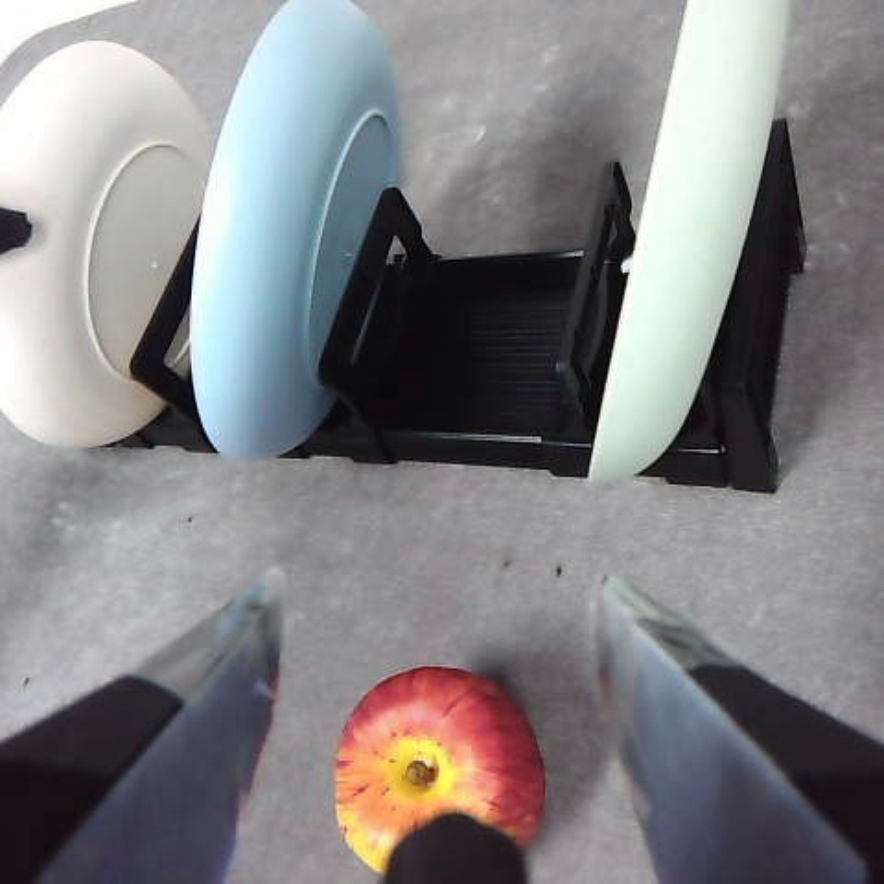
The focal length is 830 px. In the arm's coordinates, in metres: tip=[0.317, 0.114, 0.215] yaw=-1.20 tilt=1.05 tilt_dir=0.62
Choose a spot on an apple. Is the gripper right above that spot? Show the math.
Apple: at (437, 761)
Where the gripper would land: (669, 837)
Gap right in the picture: about -0.062 m
Gap up in the picture: about 0.017 m
Picture right, in the arm's axes = (cos(yaw), sin(yaw)) = (cos(-1.20), sin(-1.20)) = (0.362, -0.932)
Picture up, in the arm's axes = (-sin(yaw), cos(yaw)) = (0.932, 0.362)
Move = gap right * picture right + gap up * picture up = -0.062 * (0.362, -0.932) + 0.017 * (0.932, 0.362) = (-0.007, 0.064) m
Target = tip + move = (0.317, 0.114) + (-0.007, 0.064) = (0.310, 0.178) m
Distance to move = sqrt((-0.007)^2 + 0.064^2) = 0.064 m
Lined up (within 0.02 m)? 0.064 >= 0.02, so no
